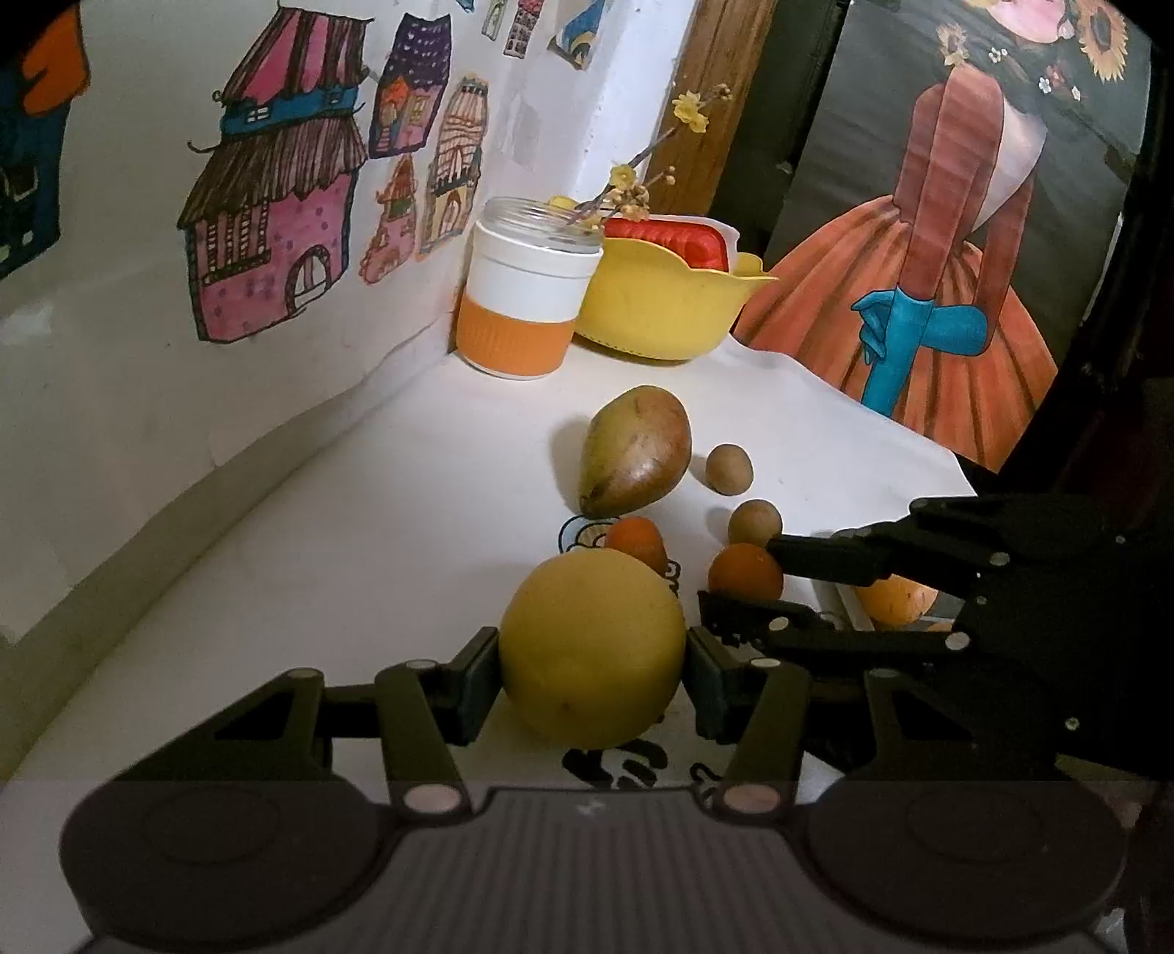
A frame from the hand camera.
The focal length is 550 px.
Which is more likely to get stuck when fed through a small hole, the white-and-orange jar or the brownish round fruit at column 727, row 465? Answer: The white-and-orange jar
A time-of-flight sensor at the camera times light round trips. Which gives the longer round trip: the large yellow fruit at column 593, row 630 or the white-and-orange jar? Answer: The white-and-orange jar
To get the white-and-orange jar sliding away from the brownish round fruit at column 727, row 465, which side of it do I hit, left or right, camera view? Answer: Right
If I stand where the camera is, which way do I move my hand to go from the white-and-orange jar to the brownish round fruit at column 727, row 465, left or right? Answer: Right
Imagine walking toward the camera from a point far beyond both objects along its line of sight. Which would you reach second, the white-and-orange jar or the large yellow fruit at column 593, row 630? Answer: The large yellow fruit
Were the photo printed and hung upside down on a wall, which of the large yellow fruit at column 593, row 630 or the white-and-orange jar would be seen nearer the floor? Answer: The white-and-orange jar
